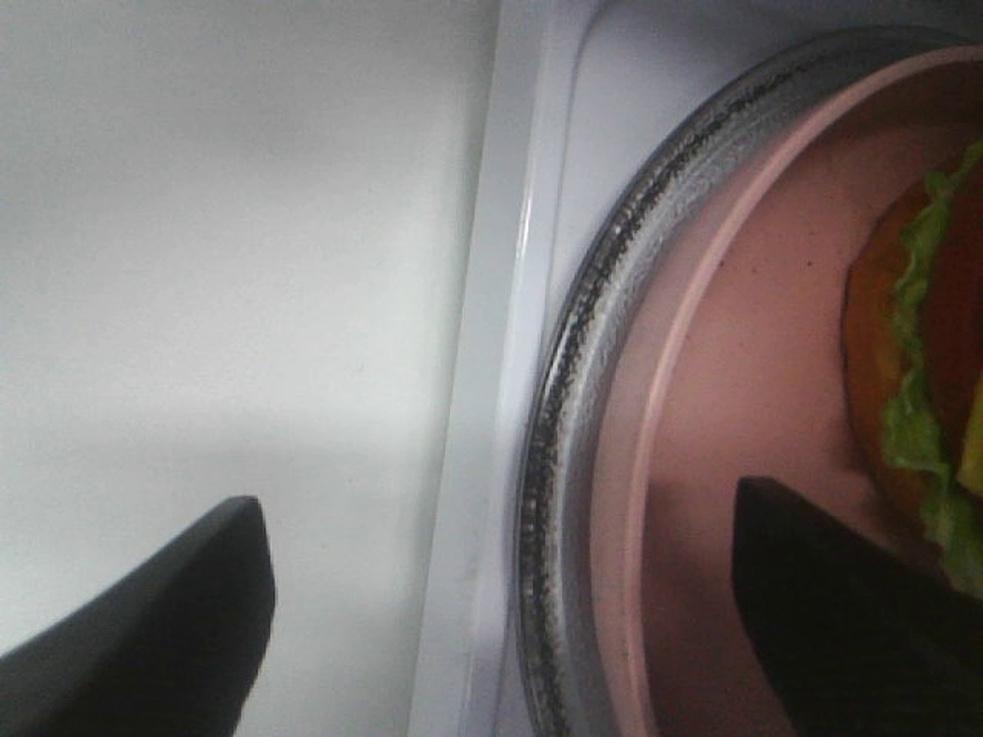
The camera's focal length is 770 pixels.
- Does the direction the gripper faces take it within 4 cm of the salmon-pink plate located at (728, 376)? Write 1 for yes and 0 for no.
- 0
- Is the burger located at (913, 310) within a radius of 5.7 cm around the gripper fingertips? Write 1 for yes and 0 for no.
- 0
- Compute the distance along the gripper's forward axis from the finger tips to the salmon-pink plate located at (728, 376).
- About 6.8 cm.
